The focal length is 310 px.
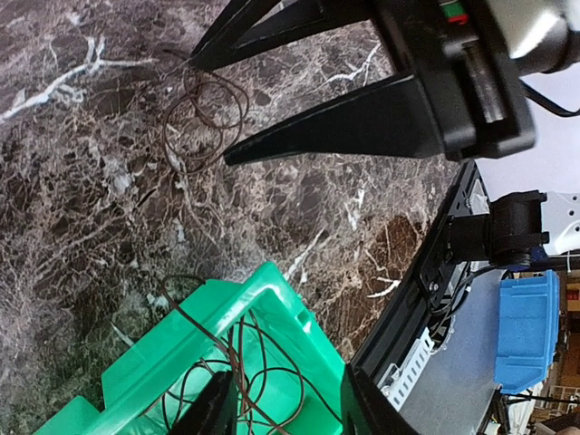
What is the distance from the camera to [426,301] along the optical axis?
0.35m

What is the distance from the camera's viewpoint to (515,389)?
0.41 m

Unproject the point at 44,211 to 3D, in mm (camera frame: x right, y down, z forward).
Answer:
(-144, -4, 150)

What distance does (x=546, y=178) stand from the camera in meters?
0.42

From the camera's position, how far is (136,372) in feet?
0.43

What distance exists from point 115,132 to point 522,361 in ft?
2.23

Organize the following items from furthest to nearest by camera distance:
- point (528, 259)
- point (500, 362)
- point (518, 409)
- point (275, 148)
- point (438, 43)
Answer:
1. point (518, 409)
2. point (500, 362)
3. point (528, 259)
4. point (275, 148)
5. point (438, 43)

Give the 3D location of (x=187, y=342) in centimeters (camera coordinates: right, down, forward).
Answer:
(-4.0, 5.1, 11.9)

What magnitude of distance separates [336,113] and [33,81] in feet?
0.66

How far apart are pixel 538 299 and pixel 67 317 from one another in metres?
0.66

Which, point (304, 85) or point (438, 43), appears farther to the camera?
point (304, 85)

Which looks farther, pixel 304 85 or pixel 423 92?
pixel 304 85

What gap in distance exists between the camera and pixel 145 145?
0.627 feet

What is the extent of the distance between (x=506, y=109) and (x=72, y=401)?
247mm

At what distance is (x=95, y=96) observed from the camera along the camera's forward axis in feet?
0.56

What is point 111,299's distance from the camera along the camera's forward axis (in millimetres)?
169

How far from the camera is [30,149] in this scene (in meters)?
0.15
